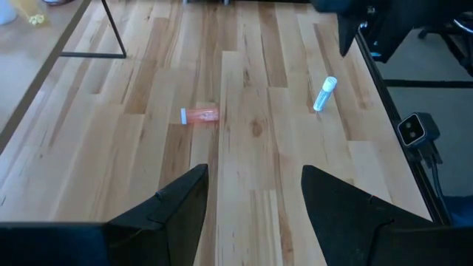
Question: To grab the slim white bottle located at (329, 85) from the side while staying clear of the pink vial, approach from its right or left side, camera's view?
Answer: right

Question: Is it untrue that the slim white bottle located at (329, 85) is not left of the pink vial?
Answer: no

